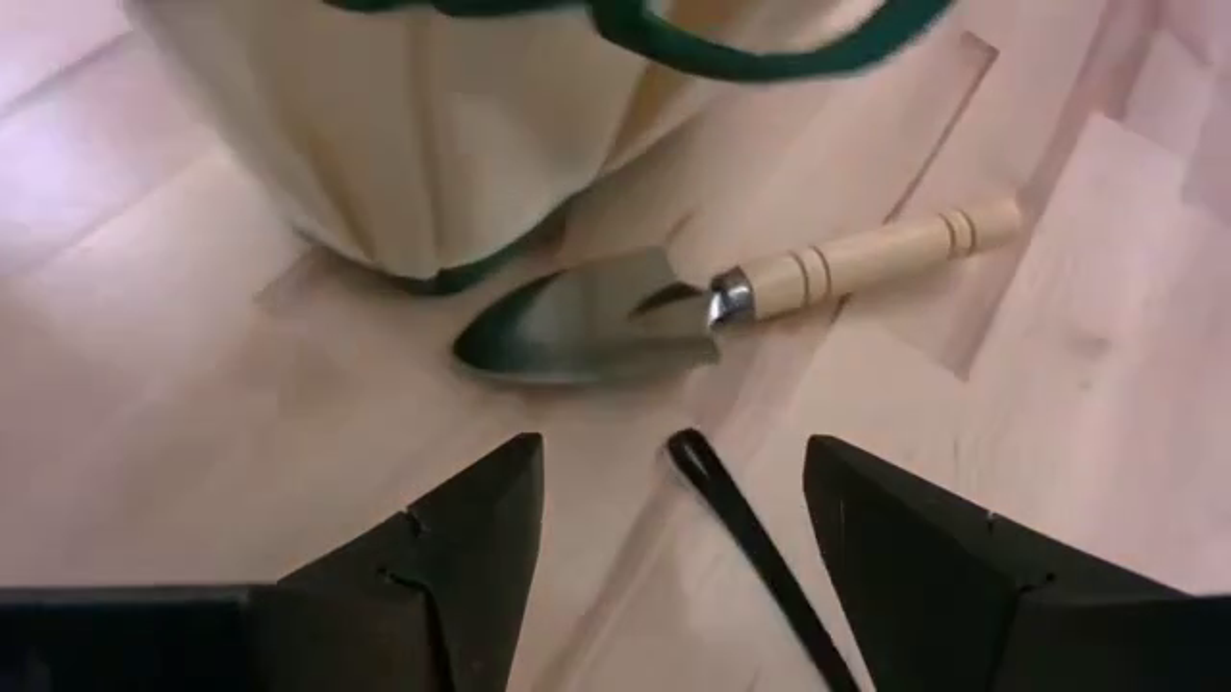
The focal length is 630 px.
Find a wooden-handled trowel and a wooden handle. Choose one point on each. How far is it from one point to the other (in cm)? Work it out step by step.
Wooden-handled trowel: at (604, 323), depth ~ 17.1 cm
Wooden handle: at (797, 279), depth ~ 18.0 cm
Gap across the image ~ 5.7 cm
Depth gap = 18.0 - 17.1 = 0.9 cm
Distance = sqrt(gap across the image**2 + depth gap**2) = sqrt(5.7**2 + 0.9**2) = 5.8 cm
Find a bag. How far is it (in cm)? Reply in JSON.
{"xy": [420, 122], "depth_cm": 11.0}
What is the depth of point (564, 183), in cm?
15.4
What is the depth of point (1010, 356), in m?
0.20
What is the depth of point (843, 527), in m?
0.09
